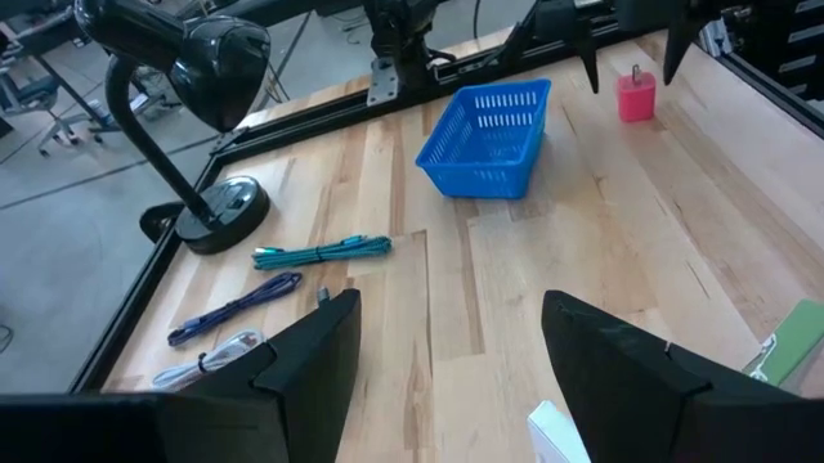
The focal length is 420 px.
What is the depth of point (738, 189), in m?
0.35
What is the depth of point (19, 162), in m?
4.11
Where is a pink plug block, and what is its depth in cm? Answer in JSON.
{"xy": [634, 98], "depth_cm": 43.3}
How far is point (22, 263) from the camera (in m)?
2.66
